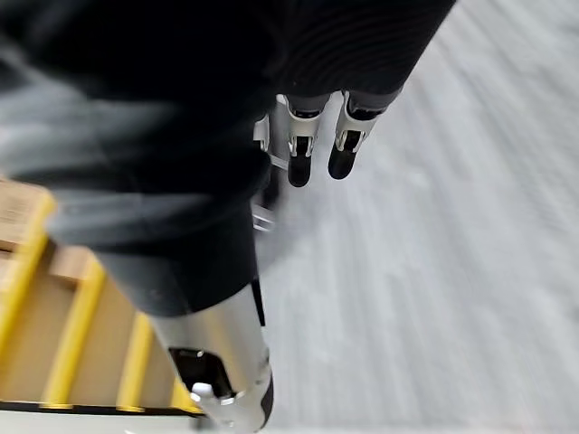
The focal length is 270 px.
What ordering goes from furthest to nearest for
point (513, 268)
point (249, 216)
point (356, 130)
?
point (513, 268) > point (356, 130) > point (249, 216)

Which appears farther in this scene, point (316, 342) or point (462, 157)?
point (316, 342)

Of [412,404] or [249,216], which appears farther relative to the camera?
[412,404]

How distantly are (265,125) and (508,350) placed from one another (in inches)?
24.89

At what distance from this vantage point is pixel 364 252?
88.1 centimetres

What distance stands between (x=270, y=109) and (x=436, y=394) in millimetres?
750

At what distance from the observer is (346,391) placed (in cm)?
81.6

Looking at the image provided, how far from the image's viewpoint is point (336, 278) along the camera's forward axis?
978 mm

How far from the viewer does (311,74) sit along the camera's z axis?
0.221ft

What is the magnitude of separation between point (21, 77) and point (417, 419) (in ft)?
2.688

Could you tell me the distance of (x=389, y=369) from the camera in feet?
2.330

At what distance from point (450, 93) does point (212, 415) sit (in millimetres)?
908

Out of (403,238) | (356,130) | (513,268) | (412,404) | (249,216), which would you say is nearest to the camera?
(249,216)

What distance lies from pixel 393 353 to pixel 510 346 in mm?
271

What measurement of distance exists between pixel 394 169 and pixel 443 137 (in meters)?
0.155

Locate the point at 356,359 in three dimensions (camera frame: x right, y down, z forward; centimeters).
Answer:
(23.2, 39.6, 81.2)

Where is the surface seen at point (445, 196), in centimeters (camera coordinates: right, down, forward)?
(41.6, -7.5, 67.9)

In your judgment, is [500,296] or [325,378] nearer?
[500,296]

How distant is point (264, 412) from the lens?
8.5 centimetres

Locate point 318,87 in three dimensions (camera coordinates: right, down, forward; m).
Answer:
(0.010, -0.037, 0.071)

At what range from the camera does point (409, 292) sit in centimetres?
70.9

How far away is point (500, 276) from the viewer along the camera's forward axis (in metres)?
0.536

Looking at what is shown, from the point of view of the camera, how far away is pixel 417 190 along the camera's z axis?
0.754 meters
